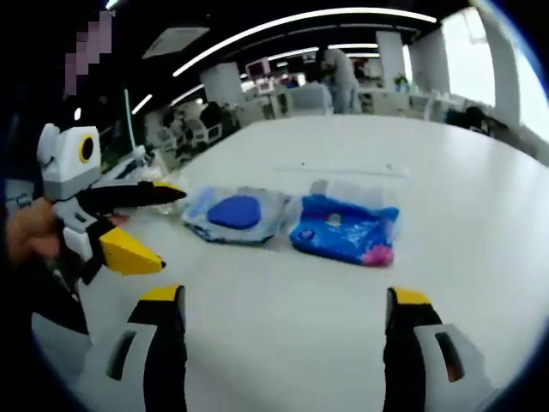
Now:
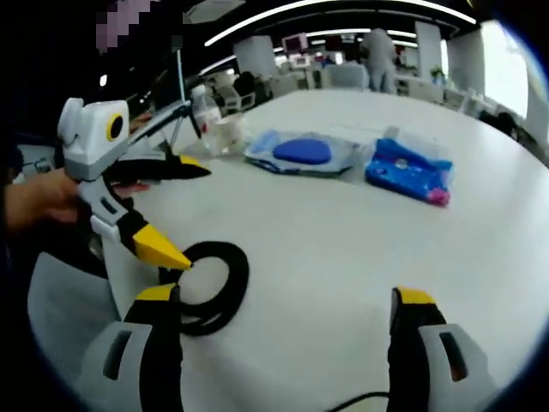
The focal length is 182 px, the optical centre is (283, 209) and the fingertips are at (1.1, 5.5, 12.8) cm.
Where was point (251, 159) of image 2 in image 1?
[188, 224]
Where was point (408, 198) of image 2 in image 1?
[342, 264]
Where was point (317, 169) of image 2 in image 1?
[242, 238]
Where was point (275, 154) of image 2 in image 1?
[209, 217]
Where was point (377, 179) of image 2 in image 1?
[303, 246]
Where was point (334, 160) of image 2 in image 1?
[262, 222]
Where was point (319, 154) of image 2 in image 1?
[248, 217]
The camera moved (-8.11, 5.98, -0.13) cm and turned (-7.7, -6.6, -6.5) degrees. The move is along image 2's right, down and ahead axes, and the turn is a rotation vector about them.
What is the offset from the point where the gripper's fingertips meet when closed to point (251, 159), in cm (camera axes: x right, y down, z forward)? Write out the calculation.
Match in image 1: (188, 224)
Lens distortion: too large to triangulate
Estimated depth ~ 32.7 cm
Right of the camera ~ -5.8 cm
Down from the camera ~ -9.3 cm
From the fingertips = (right, down, depth) - fingertips = (-5.8, -9.3, 32.7) - (1.1, 5.5, 12.8) = (-6.9, -14.8, 19.9) cm
Would the fingertips close on that exact spot? no
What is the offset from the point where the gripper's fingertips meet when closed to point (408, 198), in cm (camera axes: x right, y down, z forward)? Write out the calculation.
Match in image 1: (342, 264)
Lens distortion: too large to triangulate
Estimated depth ~ 19.8 cm
Right of the camera ~ 16.5 cm
Down from the camera ~ -1.4 cm
From the fingertips = (right, down, depth) - fingertips = (16.5, -1.4, 19.8) - (1.1, 5.5, 12.8) = (15.4, -6.9, 7.0) cm
Would the fingertips close on that exact spot? no
